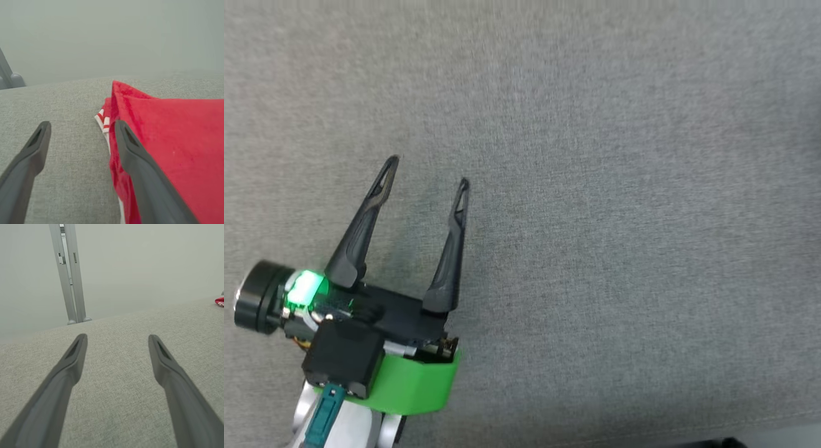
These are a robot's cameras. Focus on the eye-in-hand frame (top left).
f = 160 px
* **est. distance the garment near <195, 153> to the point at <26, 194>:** 113mm
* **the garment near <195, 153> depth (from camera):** 127mm
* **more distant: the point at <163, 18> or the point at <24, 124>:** The point at <163, 18>
